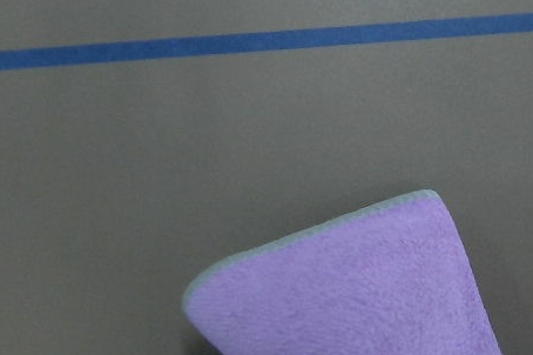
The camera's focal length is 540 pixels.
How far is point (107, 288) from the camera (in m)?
0.25
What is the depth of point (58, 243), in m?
0.25
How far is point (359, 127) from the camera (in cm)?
26.6
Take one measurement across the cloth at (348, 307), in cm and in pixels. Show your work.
Actual size ≈ 12.5 cm
Endpoints: (183, 307), (484, 307)
Apparent size = 484 − 183 = 301 px
